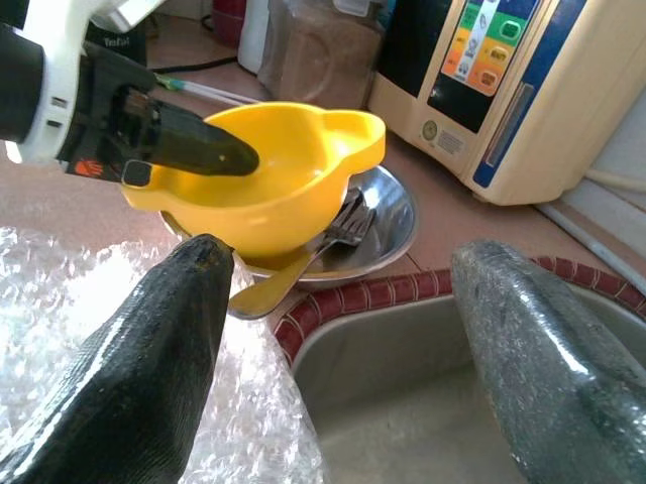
[request] Quick one: the point at <61, 75> or the point at <349, 80>, which is farther out from the camera?
[reply] point at <349, 80>
[request] How far away does the point at <417, 110> sit from the point where this was shot, in millimetres? Number only.
[reply] 410
[request] Compare the depth of the point at <389, 435> and the point at <564, 324>; which is closer to the camera?
[reply] point at <564, 324>
[request] So which is further, the point at <311, 145> or the point at <584, 442>?
[reply] point at <311, 145>
[request] Now find how far the point at <311, 145> is from the point at <584, 442>. I need it in millimetres. Number only.
[reply] 222
[request] The point at <564, 324> and the point at <417, 110>: distance, in millimetres? Number only.
[reply] 379
[request] Measure the straight-line distance from the point at <349, 80> to the point at <389, 435>. I need it in millimetres. Number only.
[reply] 364
